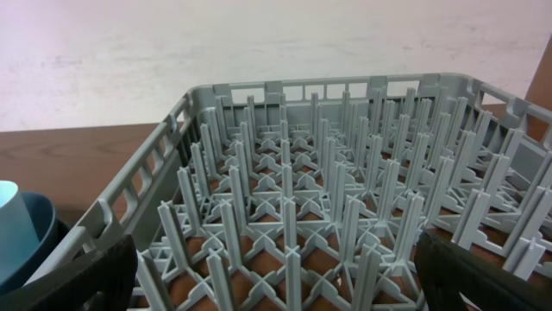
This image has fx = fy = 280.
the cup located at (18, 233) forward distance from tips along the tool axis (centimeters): 14.6
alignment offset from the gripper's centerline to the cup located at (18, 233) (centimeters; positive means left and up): [25.6, -11.7]
